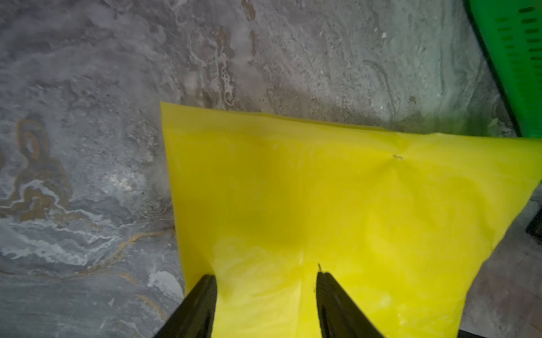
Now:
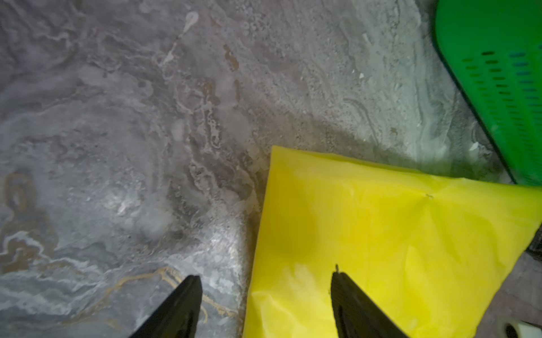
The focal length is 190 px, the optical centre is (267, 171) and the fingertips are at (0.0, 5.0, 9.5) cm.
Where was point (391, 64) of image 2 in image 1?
[416, 24]
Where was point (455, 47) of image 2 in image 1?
[488, 4]
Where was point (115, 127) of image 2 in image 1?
[126, 75]
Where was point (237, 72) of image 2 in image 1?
[253, 22]
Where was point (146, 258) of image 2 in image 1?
[159, 216]
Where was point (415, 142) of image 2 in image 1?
[433, 114]
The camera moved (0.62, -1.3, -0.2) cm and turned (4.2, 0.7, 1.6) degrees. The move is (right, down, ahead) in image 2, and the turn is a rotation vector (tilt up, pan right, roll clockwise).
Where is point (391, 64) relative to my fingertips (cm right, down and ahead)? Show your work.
In image 1: (416, 24)
Lens distortion: small
With the camera's turn undone = (416, 24) rotated by (-4.2, -0.7, -1.6) degrees = (401, 43)
Parallax in y = 43 - 64 = -21 px
Pixels from centre = 43 - 171 = -128 px
Depth = (focal length · move down - pixels from centre · move ahead) / parallax = (190 · (-1.3) - (-128) · (-0.2)) / (-21) = (-247 - 25.6) / (-21) = -272.6 / (-21) = 13.0 cm
Right of the camera ≈ 8.5 cm
Down from the camera ≈ -6.9 cm
Offset = (right, down, depth) - fingertips = (8.5, -6.9, 13.0) - (0.0, 5.0, 9.5) = (8.5, -11.9, 3.5) cm
Between the fingers? no
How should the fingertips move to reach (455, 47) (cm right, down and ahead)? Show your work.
In image 1: (488, 4)
Lens distortion: small
With the camera's turn undone = (488, 4) rotated by (-4.2, -0.7, -1.6) degrees = (466, 24)
Parallax in y = 24 - 47 = -23 px
Pixels from centre = 24 - 171 = -147 px
Depth = (focal length · move down - pixels from centre · move ahead) / parallax = (190 · (-1.3) - (-147) · (-0.2)) / (-23) = (-247 - 29.4) / (-23) = -276.4 / (-23) = 12.0 cm
Right of the camera ≈ 11.9 cm
Down from the camera ≈ -7.4 cm
Offset = (right, down, depth) - fingertips = (11.9, -7.4, 12.0) - (0.0, 5.0, 9.5) = (11.9, -12.4, 2.5) cm
Between the fingers? no
